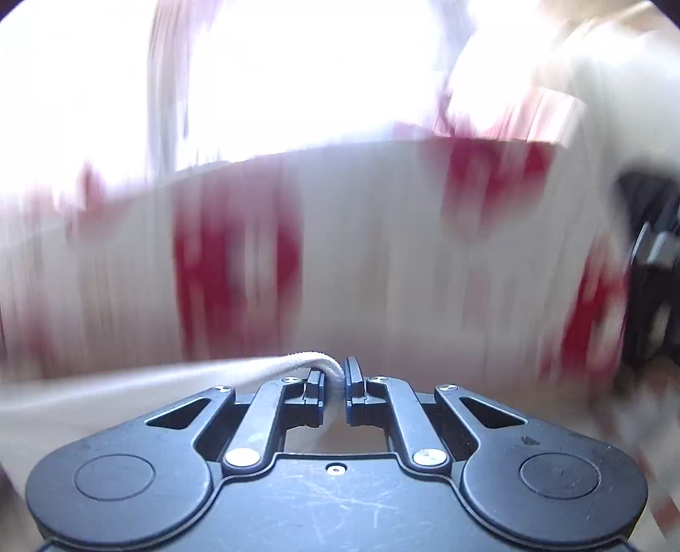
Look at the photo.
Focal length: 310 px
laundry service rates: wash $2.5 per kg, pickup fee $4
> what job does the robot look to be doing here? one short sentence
It seems to be handling fabric, gripping and moving a piece of patterned cloth.
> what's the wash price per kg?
$2.5 per kg
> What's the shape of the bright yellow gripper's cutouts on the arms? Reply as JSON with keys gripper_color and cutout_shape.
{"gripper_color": "dark grey/black, not yellow", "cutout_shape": "triangular"}
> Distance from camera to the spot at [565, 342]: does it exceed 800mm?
No
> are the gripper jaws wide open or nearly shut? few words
nearly shut
